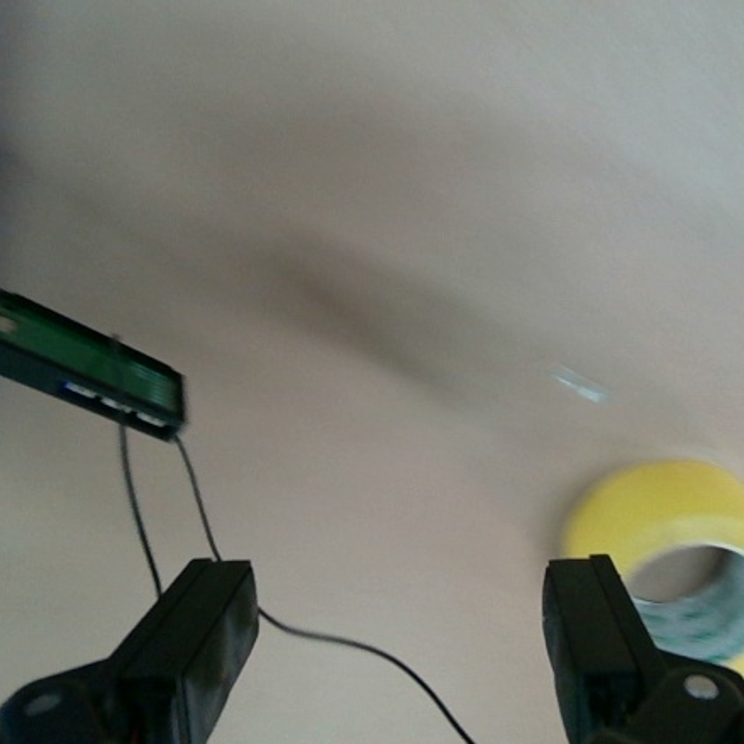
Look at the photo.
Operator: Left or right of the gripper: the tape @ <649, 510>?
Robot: The tape @ <649, 510>? right.
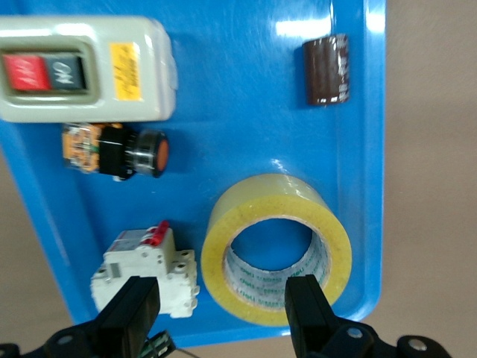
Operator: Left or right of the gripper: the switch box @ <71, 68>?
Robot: The switch box @ <71, 68>? left.
